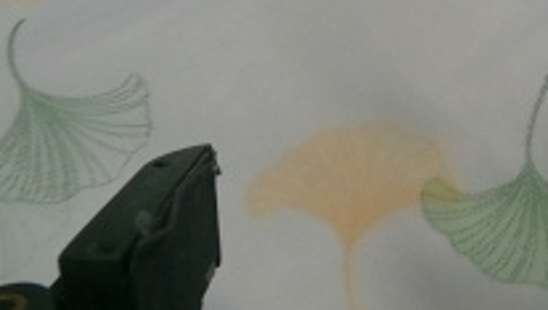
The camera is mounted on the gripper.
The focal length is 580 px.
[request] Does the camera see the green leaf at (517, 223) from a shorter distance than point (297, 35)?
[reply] Yes
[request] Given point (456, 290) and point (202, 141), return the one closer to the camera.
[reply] Point (456, 290)
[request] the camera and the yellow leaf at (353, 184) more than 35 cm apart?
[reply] No
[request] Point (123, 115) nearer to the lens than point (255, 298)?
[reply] No
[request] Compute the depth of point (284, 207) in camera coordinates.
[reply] ~15.2 cm
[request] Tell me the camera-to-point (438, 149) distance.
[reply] ~15.3 cm
